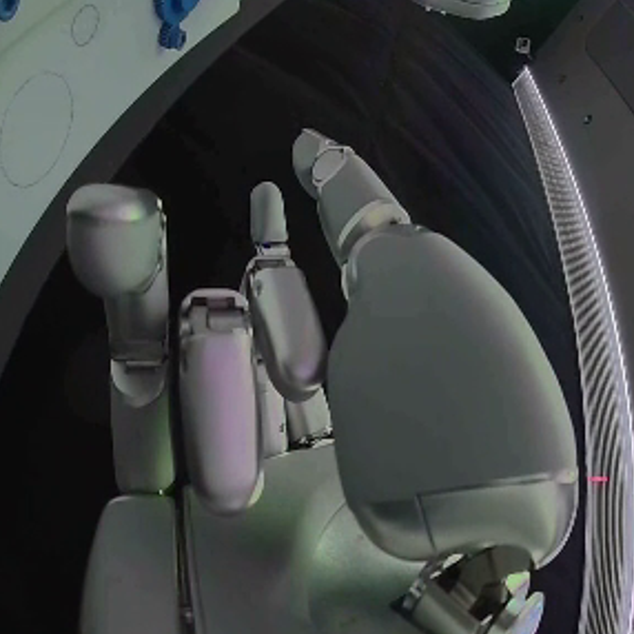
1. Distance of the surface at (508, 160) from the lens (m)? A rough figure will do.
It's about 1.4 metres away.
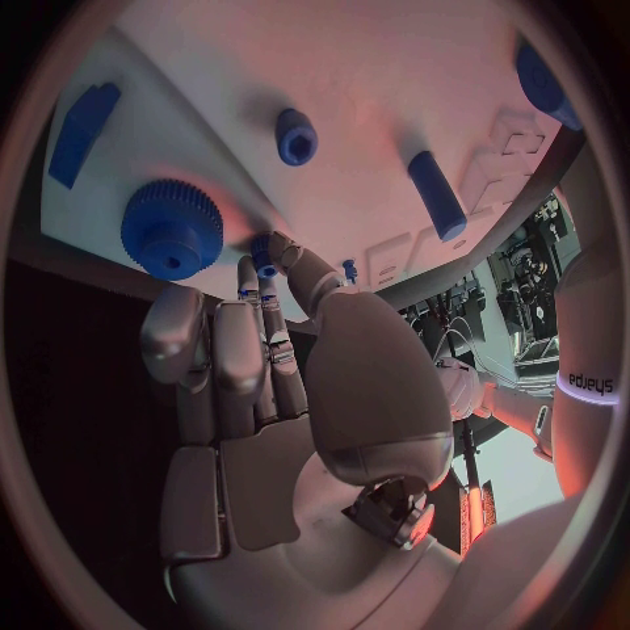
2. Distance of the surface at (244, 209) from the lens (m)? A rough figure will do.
It's about 0.1 metres away.
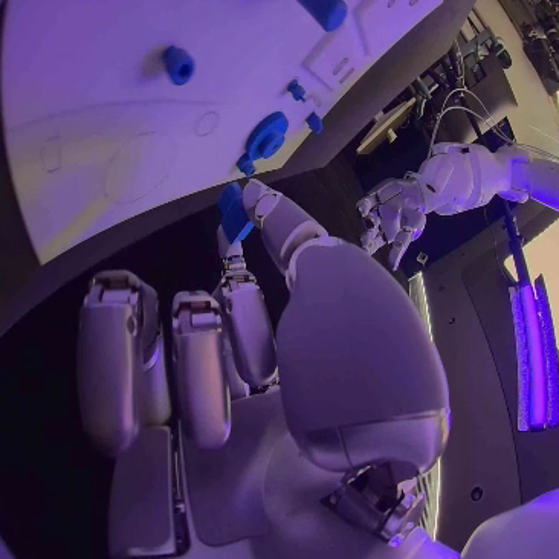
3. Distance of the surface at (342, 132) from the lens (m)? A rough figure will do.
It's about 0.5 metres away.
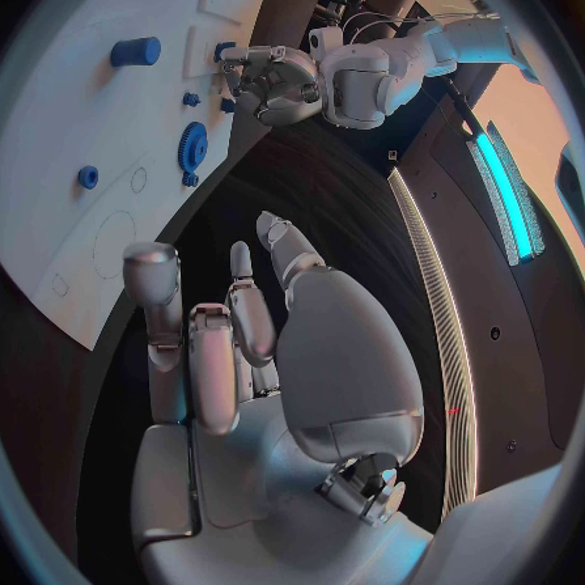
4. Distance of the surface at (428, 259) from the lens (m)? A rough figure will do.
It's about 1.4 metres away.
